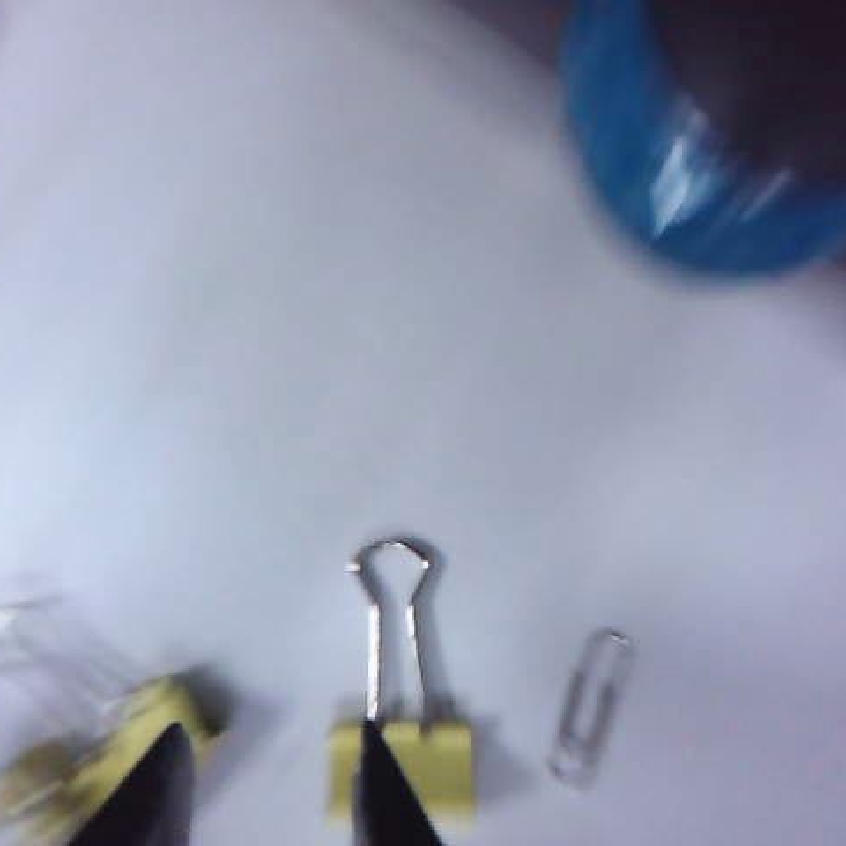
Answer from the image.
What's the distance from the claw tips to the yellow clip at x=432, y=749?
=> 5.9 cm
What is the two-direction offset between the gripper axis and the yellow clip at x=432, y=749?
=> right 2.2 cm and down 4.4 cm
